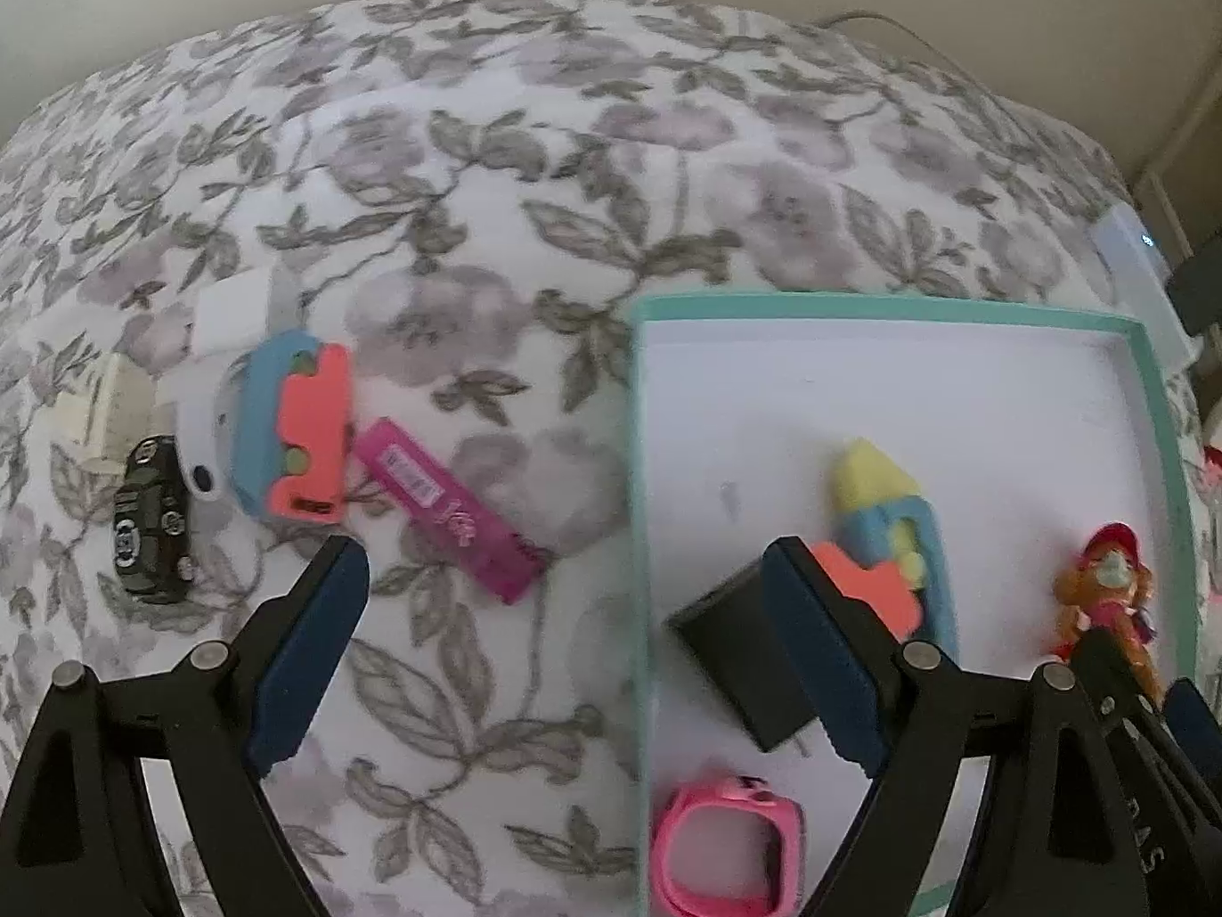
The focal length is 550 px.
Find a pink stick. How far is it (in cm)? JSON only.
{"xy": [455, 522], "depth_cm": 17.6}
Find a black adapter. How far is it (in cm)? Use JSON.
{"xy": [731, 638], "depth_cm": 13.7}
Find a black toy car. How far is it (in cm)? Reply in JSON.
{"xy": [154, 519], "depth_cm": 17.0}
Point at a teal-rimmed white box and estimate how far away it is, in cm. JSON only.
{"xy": [902, 310], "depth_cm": 18.1}
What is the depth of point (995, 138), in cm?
25.3
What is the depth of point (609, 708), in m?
0.159
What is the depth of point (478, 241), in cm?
23.1
